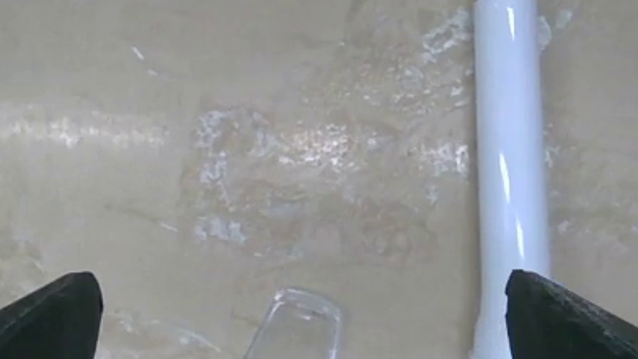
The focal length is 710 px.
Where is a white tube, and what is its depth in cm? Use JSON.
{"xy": [509, 150], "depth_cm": 35.1}
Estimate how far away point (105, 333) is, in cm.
41.3
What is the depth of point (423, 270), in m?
0.39
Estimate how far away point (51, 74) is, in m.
0.41
